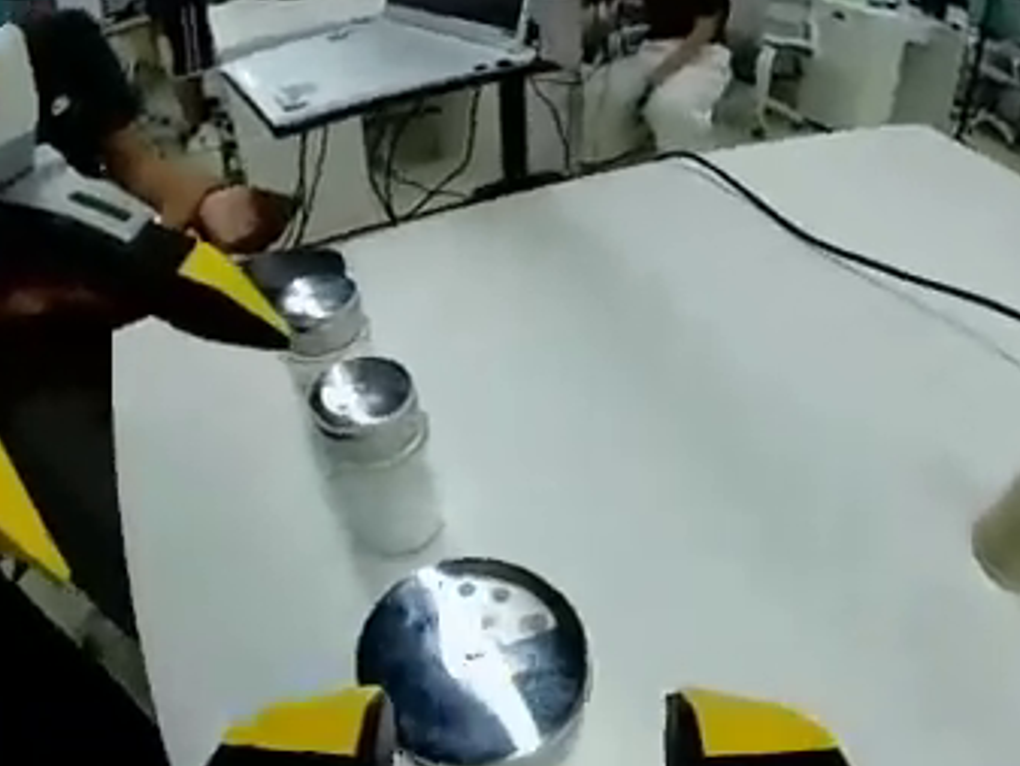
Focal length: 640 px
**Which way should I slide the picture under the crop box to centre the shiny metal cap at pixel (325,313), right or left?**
right

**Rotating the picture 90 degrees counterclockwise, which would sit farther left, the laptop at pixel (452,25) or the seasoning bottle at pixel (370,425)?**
the laptop

